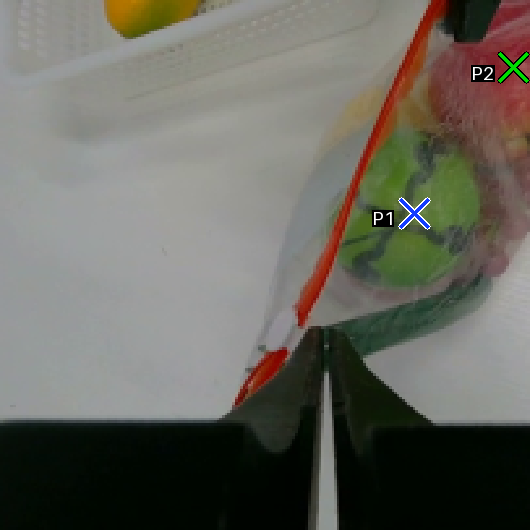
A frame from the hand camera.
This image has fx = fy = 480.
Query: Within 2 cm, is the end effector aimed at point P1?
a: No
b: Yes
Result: a
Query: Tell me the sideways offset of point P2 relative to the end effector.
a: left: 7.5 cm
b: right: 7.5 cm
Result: b
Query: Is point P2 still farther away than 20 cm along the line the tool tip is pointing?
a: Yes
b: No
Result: b
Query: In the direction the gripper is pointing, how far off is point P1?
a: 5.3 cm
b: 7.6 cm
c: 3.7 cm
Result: b
